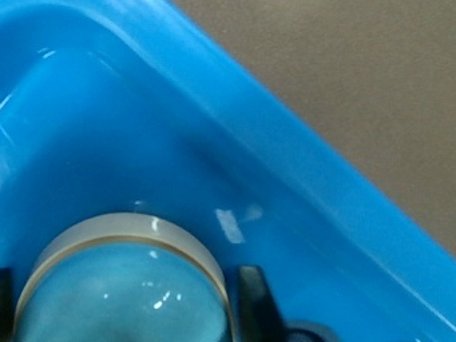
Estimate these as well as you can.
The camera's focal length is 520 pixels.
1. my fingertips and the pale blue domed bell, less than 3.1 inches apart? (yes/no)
yes
